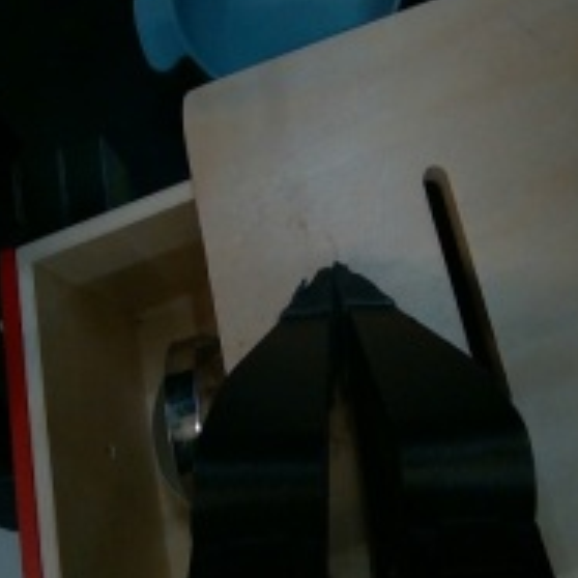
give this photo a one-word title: woodwork
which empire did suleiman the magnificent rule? the ottoman empire
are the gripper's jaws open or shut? the gripper looks closed, with its tips together.
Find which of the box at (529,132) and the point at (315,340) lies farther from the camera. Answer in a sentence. The box at (529,132) is farther.
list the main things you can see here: wooden box, wooden lid, blue dish, metal object, black gripper
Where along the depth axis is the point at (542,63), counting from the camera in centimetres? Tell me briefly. Roughly 14.4 cm.
